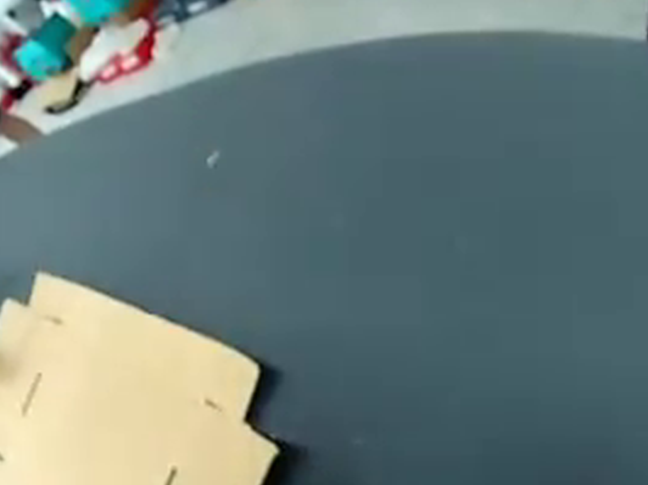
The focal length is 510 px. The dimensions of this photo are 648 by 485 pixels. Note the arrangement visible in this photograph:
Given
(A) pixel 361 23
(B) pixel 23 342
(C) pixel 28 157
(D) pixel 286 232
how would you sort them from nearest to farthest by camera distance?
(D) pixel 286 232, (B) pixel 23 342, (C) pixel 28 157, (A) pixel 361 23

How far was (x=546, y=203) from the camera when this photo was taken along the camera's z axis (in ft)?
0.932

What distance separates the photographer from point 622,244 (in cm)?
25.3

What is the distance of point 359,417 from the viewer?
0.261 meters

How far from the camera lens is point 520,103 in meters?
0.331

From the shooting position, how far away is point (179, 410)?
0.309 metres

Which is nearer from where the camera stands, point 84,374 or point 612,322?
point 612,322

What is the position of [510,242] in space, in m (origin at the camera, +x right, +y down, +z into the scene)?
(0.106, -0.005, 0.280)

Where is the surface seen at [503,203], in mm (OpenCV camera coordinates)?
(107, -28, 295)

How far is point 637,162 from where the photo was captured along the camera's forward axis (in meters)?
0.275

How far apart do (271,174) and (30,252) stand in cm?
31.4

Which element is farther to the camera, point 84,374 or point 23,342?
point 23,342

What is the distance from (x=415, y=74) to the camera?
0.385 m

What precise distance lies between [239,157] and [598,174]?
270 mm

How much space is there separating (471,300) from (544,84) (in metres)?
0.179

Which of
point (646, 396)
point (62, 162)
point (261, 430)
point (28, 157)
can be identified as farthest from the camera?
point (28, 157)

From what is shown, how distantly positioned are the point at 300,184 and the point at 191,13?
7.821ft

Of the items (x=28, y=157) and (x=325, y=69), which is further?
(x=28, y=157)

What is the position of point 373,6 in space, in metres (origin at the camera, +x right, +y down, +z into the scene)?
(0.209, -0.928, 1.825)

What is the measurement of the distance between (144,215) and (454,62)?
0.289m

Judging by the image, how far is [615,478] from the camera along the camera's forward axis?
19.4cm

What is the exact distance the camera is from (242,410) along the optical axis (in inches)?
11.41

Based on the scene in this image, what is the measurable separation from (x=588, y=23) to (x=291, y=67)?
4.611ft
